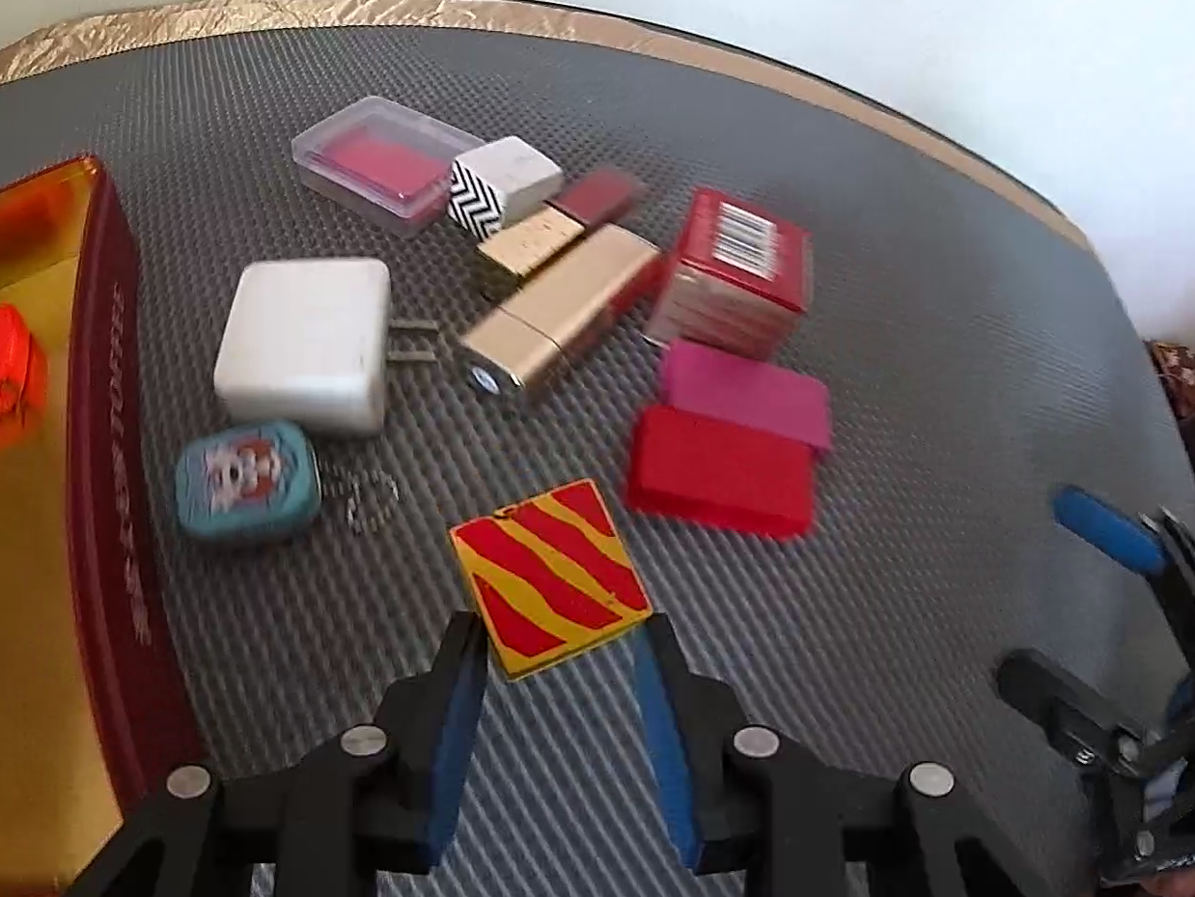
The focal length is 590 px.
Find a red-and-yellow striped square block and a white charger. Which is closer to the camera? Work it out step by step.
Red-and-yellow striped square block: pixel (550, 576), depth ≈ 11.6 cm
White charger: pixel (304, 345), depth ≈ 15.4 cm
Compare the depths: 11.6 < 15.4
Closer to the camera: red-and-yellow striped square block
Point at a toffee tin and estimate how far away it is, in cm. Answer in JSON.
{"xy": [106, 422], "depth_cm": 13.2}
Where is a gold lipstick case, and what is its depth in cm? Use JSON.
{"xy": [560, 325], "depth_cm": 18.3}
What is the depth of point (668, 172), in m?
0.264
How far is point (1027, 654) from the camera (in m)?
0.181
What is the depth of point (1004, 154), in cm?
41.0
